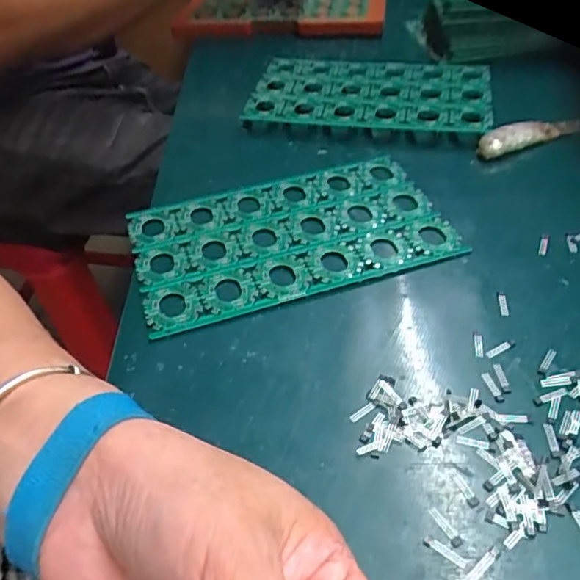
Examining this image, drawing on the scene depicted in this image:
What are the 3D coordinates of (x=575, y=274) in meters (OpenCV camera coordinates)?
(0.177, -0.010, 0.346)

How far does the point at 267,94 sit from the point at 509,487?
418 millimetres

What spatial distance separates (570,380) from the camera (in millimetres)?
284

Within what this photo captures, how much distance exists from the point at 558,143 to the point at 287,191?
238mm

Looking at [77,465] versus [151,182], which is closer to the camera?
[77,465]

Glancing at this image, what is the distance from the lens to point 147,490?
0.166m

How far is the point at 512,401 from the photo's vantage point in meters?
0.279

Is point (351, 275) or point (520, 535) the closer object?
point (520, 535)

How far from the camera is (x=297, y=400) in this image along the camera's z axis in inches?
11.27

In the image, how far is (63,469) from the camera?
0.183m

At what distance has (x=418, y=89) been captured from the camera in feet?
1.787

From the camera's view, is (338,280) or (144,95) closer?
(338,280)

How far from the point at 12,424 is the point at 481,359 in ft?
0.734

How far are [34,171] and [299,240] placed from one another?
484 millimetres

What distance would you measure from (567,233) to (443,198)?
0.087m

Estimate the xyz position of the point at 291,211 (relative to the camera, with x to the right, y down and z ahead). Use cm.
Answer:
(0.1, -5.6, 40.3)

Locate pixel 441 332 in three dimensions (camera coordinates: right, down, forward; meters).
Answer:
(0.085, 0.024, 0.315)

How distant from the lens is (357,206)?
0.405 meters

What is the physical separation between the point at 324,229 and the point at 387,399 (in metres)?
0.145

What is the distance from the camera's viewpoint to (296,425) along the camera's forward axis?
0.275 m

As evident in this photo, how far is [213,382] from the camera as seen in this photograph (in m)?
0.297

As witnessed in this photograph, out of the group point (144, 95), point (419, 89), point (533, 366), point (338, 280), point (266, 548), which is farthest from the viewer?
point (144, 95)

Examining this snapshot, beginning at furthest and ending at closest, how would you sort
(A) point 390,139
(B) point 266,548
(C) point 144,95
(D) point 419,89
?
1. (C) point 144,95
2. (D) point 419,89
3. (A) point 390,139
4. (B) point 266,548
